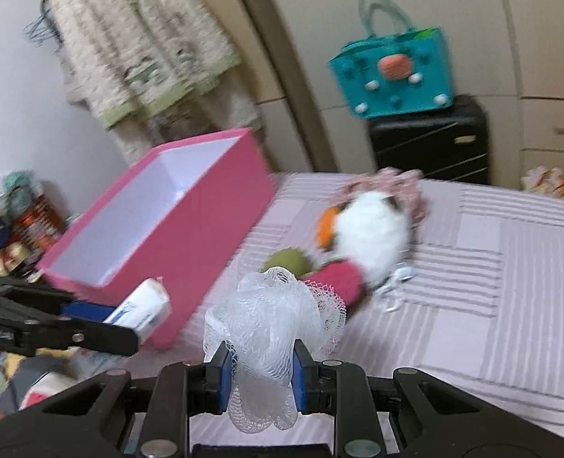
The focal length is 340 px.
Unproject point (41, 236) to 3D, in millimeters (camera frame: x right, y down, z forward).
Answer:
(-874, 2, 1041)

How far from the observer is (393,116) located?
0.892 meters

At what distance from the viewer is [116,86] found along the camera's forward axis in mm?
902

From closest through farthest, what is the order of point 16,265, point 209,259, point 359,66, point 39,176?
point 209,259 < point 359,66 < point 16,265 < point 39,176

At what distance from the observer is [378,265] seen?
0.291m

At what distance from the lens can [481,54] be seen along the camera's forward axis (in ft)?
2.655

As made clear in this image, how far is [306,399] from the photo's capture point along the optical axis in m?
0.094

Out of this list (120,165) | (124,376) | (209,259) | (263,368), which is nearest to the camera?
(124,376)

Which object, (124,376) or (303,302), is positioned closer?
(124,376)

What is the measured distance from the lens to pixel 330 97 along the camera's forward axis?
1123 mm

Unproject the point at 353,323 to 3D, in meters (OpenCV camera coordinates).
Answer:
(0.064, 0.082, 0.292)

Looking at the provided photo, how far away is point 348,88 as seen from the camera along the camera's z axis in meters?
0.890

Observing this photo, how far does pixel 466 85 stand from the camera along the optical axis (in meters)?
0.898

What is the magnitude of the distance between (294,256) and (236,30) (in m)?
1.160

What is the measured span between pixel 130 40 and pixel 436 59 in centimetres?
88.9

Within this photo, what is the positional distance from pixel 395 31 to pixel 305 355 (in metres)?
1.057

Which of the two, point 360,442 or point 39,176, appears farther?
point 39,176

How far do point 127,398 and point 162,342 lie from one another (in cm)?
28.1

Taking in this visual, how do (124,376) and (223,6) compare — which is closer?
(124,376)

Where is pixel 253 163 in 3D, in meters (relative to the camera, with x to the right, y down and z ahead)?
(-0.037, -0.088, 0.459)

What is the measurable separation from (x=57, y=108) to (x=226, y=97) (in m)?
0.808

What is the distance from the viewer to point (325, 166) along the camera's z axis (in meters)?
1.378

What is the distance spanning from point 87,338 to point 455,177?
3.170 feet
